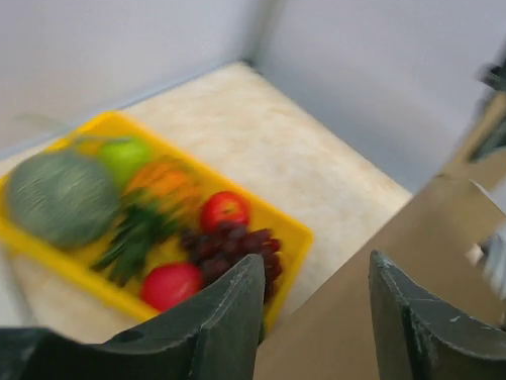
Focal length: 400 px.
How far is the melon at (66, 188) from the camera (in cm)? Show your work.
Physical size ~ 10.6 cm
Opposite edges: (41, 239), (83, 156)
Size in pixels = sqrt((83 - 41)**2 + (239 - 156)**2) = 93 px
Distance = focal length * physical size / size in pixels = 400 * 10.6 / 93 = 45.6 cm
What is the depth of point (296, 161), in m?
0.795
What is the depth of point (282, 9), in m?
0.878
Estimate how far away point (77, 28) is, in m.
0.524
